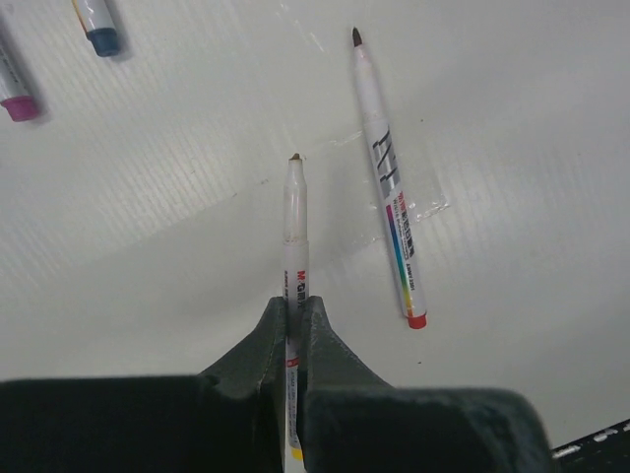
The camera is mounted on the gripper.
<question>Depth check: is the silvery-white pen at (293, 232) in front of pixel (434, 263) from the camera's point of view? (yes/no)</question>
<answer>yes</answer>
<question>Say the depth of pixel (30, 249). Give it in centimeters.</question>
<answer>around 16.9cm</answer>
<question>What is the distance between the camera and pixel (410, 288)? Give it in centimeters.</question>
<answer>around 17.9cm</answer>
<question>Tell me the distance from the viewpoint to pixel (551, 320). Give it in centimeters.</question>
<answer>around 19.6cm</answer>
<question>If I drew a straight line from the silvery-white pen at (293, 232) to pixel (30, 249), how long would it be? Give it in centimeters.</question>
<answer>around 12.8cm</answer>
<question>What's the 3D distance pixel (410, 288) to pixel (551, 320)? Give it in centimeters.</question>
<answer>around 8.1cm</answer>
